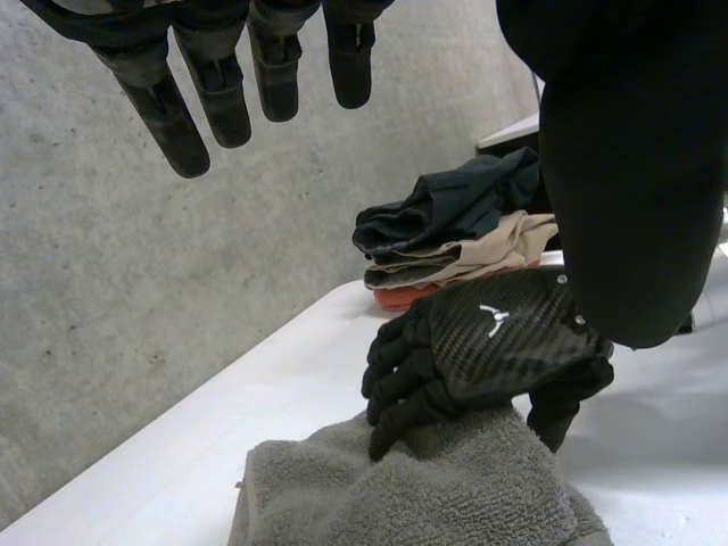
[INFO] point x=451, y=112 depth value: 1556 millimetres
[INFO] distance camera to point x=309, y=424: 472 millimetres
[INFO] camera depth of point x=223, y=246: 761 millimetres
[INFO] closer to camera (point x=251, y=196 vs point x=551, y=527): point x=551, y=527
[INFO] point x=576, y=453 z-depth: 319 millimetres
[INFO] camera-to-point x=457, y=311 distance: 264 millimetres
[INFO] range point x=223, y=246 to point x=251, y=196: 117 millimetres
